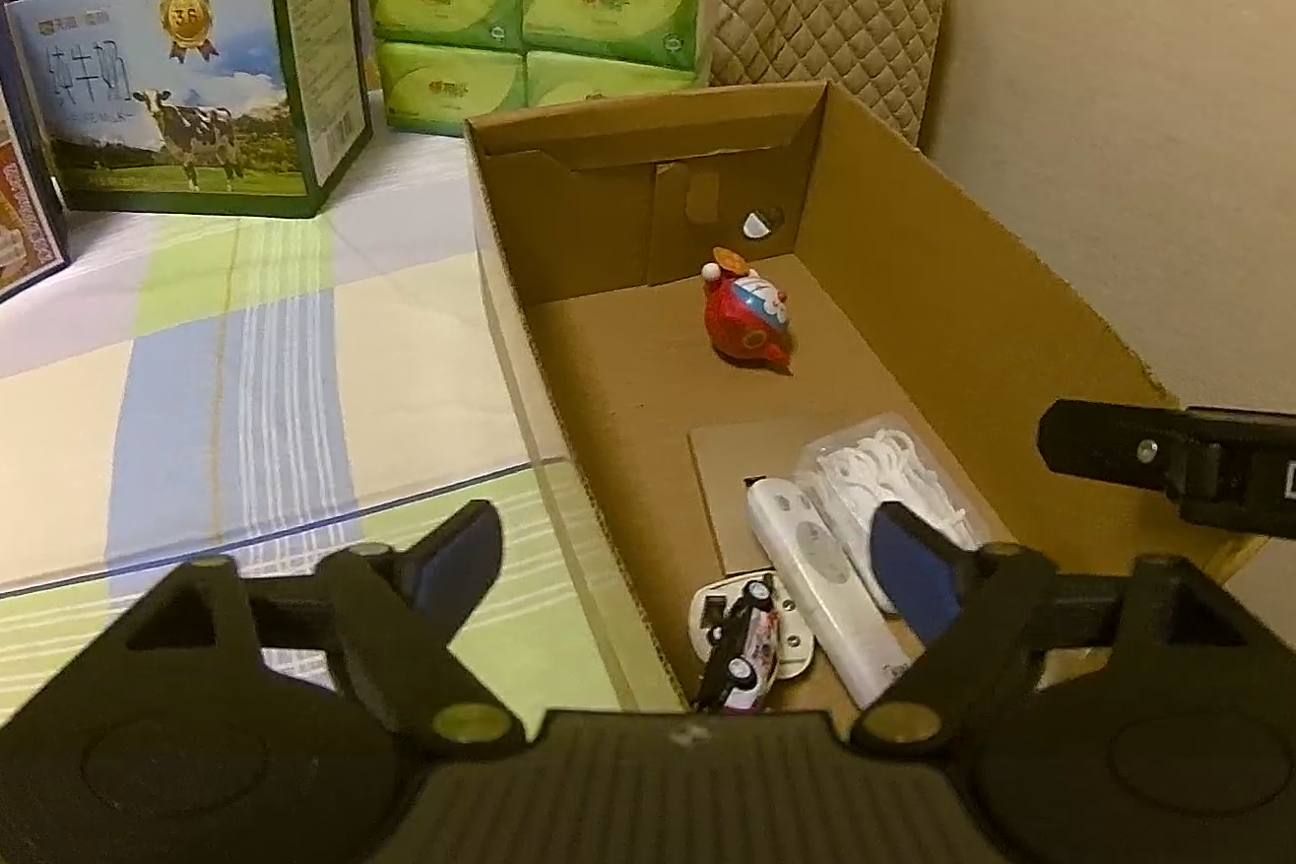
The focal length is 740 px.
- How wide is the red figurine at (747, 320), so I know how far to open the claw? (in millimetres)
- 42 mm.
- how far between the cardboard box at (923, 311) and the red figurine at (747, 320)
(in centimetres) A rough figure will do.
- 9 cm.
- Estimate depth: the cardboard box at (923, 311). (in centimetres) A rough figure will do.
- 37 cm.
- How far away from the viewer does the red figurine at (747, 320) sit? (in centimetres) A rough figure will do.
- 38 cm.
